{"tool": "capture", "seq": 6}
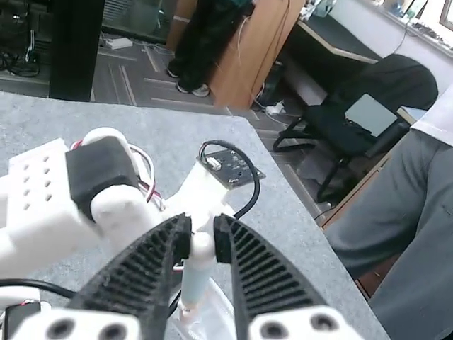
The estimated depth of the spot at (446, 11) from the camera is 5.7 feet.
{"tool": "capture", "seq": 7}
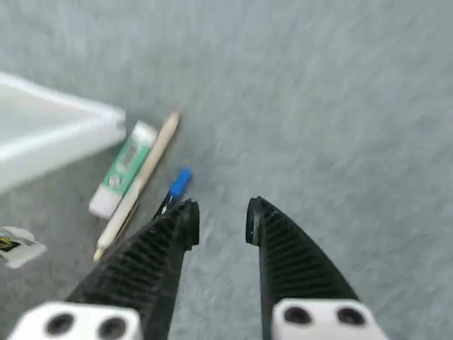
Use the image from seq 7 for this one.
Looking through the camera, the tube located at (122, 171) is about 0.9 feet away.
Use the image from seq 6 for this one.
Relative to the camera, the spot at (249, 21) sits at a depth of 5.8 feet.
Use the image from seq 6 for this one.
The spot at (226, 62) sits 6.4 feet from the camera.
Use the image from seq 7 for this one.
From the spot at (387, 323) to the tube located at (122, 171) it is 0.9 feet.
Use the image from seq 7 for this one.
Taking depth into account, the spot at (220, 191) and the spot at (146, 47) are 0.5 feet apart.
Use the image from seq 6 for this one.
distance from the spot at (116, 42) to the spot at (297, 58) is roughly 4.2 feet
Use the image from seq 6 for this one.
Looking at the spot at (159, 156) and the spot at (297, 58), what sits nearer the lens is the spot at (159, 156).
